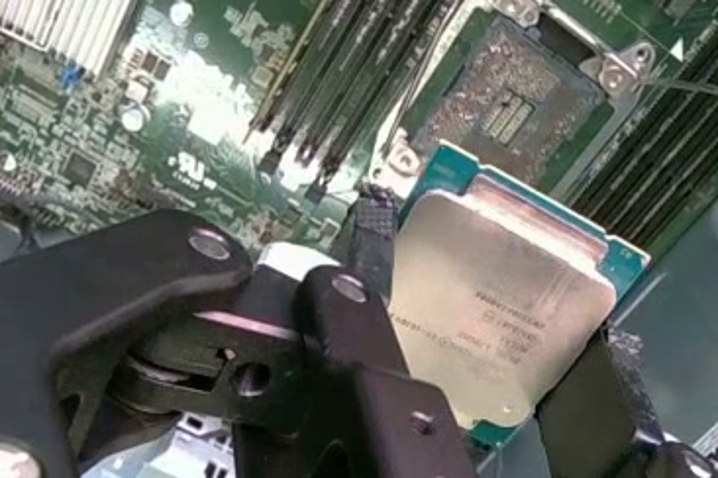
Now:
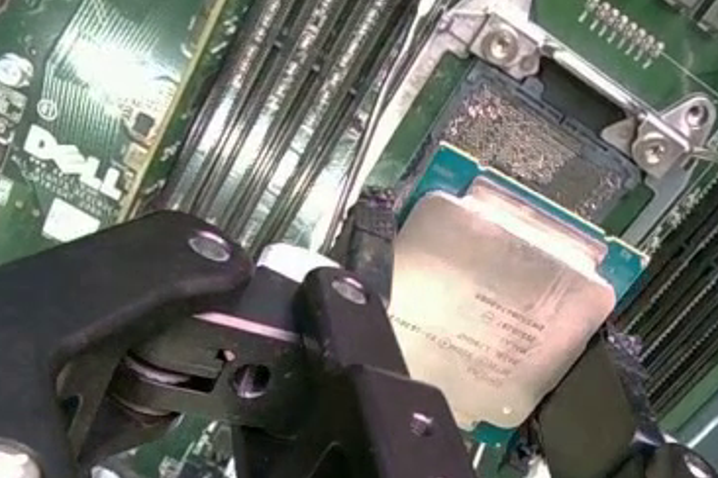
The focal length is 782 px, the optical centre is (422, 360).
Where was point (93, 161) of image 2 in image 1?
[228, 78]
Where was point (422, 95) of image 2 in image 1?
[459, 37]
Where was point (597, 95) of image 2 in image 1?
[576, 39]
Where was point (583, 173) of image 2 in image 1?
[566, 93]
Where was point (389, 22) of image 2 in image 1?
out of view
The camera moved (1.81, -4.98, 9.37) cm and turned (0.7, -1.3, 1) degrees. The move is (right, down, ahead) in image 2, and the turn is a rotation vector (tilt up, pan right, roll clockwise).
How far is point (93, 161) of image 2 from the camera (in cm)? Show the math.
Match in image 1: (228, 78)
Lens distortion: small
Without the rotation = (228, 78) rotated by (-0.7, 1.3, -1) degrees = (243, 93)
Shift in x = 243 - 93 = 150 px
Pixels from centre = 243 - 422 = -179 px
Depth = (focal length * move right - pixels from centre * move ahead) / shift = (782 * 1.81 - (-179) * 9.37) / 150 = (1415.42 - (-1677.23)) / 150 = 3092.65 / 150 = 20.6 cm
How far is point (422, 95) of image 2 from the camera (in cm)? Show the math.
Match in image 1: (459, 37)
Lens distortion: small
Without the rotation = (459, 37) rotated by (-0.7, 1.3, -1) degrees = (471, 47)
Shift in x = 471 - 422 = 49 px
Pixels from centre = 471 - 422 = 49 px
Depth = (focal length * move right - pixels from centre * move ahead) / shift = (782 * 1.81 - 49 * 9.37) / 49 = (1415.42 - 459.13) / 49 = 956.29 / 49 = 19.5 cm
